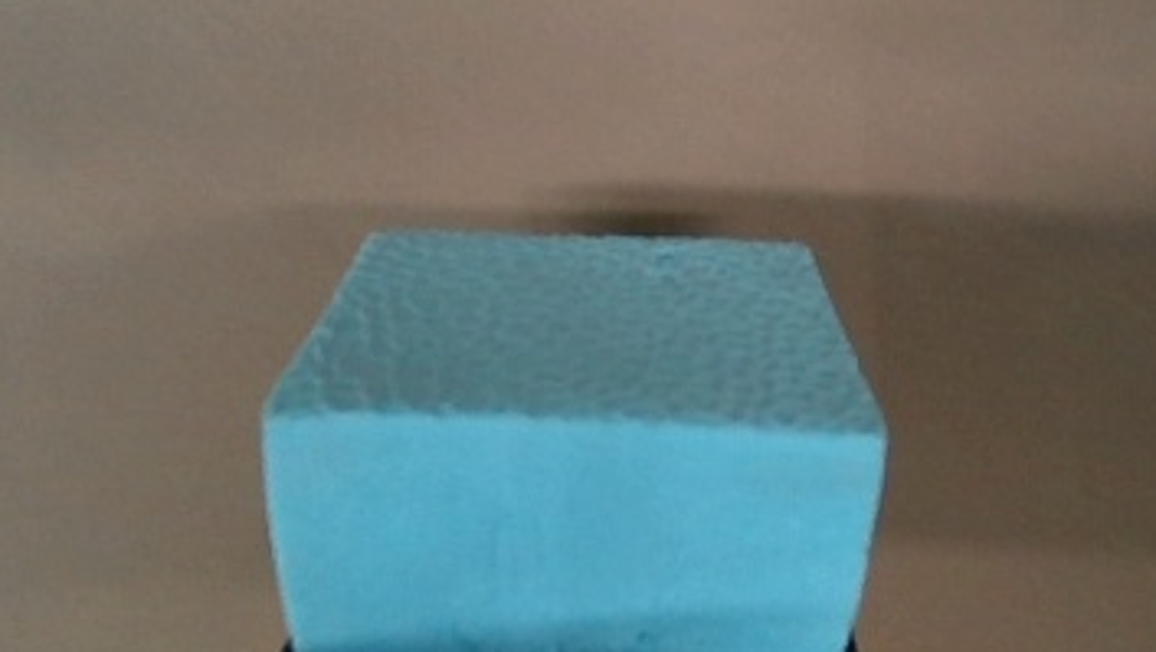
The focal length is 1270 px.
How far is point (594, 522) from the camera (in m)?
0.119
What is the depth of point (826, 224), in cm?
20.7
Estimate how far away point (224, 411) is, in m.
0.230
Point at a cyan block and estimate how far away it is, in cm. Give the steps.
Location: (571, 470)
Edges: (278, 579), (854, 595)
Size in pixels = √((854 - 278)² + (595 - 579)²) = 576 px
Physical size ≈ 5.6 cm
Distance from the camera = focal length × physical size / size in pixels = 1270 × 5.6 / 576 = 12.3 cm
